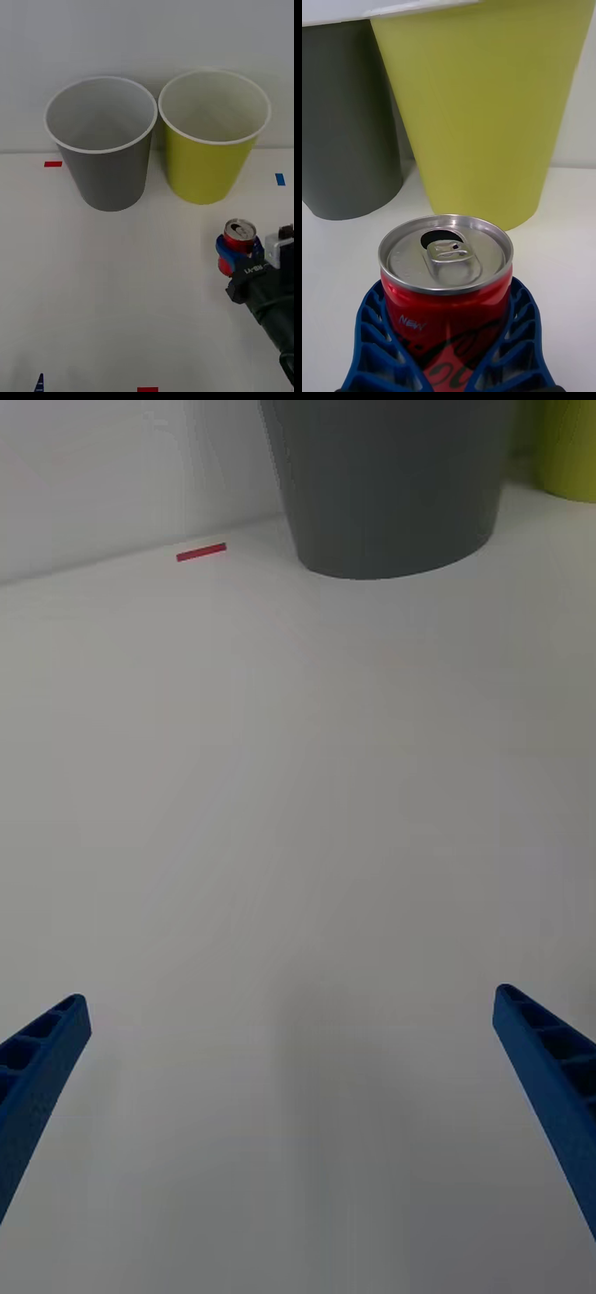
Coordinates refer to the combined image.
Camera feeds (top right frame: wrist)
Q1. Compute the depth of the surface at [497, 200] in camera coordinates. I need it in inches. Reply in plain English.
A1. 10.3 in or so.

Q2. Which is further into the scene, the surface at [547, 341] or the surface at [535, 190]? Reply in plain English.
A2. The farther one is the surface at [535, 190].

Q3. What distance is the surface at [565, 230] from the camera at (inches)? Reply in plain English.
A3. It's about 11.2 in away.

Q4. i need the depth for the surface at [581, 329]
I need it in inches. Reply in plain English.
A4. Around 7.7 in.

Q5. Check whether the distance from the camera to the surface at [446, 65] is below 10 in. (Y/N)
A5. Y.

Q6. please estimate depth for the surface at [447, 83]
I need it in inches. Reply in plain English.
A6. About 7.1 in.

